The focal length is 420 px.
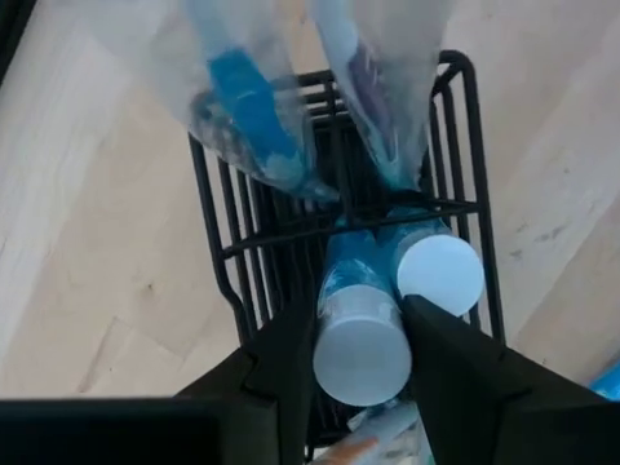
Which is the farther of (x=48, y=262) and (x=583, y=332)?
(x=48, y=262)

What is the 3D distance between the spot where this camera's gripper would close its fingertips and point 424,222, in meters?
0.037

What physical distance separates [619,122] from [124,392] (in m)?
0.284

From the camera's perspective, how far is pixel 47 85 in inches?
8.52

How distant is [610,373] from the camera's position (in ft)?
0.645

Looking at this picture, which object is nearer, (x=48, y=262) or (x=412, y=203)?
(x=412, y=203)

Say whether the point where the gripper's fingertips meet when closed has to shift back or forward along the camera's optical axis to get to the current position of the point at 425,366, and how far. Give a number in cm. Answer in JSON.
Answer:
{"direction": "back", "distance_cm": 2.2}

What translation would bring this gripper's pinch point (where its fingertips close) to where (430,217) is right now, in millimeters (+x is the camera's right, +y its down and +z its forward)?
(25, -25, 19)

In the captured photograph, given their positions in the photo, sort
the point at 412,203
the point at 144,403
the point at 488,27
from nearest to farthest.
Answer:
the point at 144,403 < the point at 412,203 < the point at 488,27

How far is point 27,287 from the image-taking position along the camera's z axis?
0.233m

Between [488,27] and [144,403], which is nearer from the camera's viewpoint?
[144,403]

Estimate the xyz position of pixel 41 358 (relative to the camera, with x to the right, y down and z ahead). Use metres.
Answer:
(-0.152, 0.071, 0.237)

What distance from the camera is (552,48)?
184mm

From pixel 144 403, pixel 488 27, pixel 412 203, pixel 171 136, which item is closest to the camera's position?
pixel 144 403

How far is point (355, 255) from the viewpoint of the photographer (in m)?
0.127

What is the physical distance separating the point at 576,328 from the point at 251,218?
6.49 inches

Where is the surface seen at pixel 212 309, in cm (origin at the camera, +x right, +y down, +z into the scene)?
(-5.1, 4.0, 22.0)

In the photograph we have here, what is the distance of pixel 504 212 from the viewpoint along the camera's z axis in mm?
195

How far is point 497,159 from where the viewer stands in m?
0.193

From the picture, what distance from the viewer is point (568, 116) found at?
18.6 cm

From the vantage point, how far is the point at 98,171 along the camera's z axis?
219 millimetres

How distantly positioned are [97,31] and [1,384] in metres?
0.204

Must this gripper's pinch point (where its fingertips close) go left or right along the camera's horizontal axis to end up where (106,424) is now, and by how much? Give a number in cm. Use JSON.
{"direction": "left", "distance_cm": 3.0}

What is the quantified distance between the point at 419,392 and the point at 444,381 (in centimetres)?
1.6

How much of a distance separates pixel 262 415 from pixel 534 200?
18.3cm

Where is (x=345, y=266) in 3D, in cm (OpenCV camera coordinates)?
(1.0, 1.0, 11.9)

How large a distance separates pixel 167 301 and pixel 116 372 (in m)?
0.053
